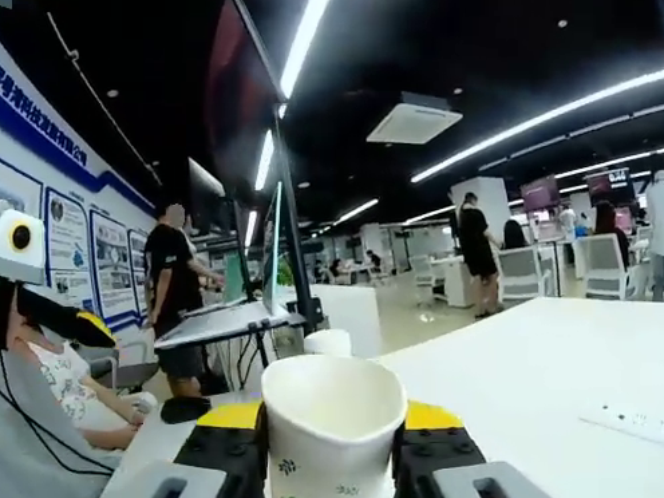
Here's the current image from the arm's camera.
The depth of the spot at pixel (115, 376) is 1.338 meters.
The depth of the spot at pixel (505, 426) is 0.241 meters.
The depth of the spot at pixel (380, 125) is 3.045 meters.
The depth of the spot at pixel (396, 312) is 4.468 meters.
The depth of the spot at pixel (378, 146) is 4.027 meters.
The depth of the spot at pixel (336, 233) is 5.385 meters.
